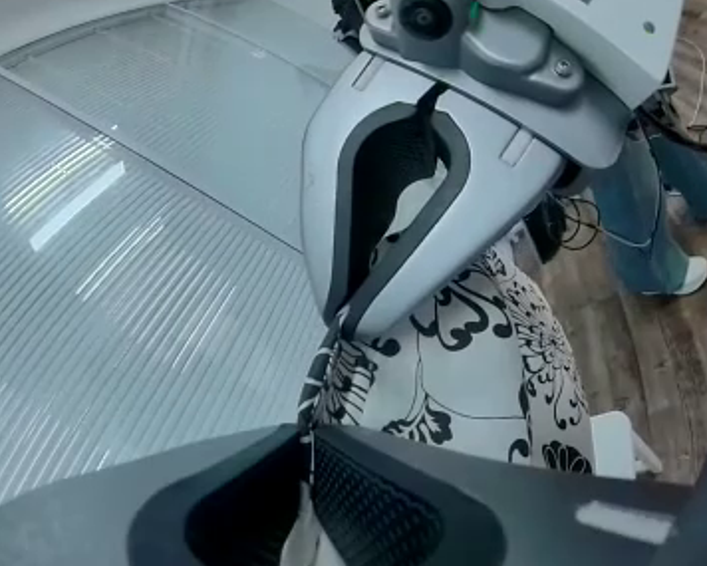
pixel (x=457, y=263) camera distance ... 4.4 inches
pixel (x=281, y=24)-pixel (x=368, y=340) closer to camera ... Pixel (x=368, y=340)
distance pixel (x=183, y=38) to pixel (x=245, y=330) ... 57.6 inches
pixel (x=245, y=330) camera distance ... 25.7 inches
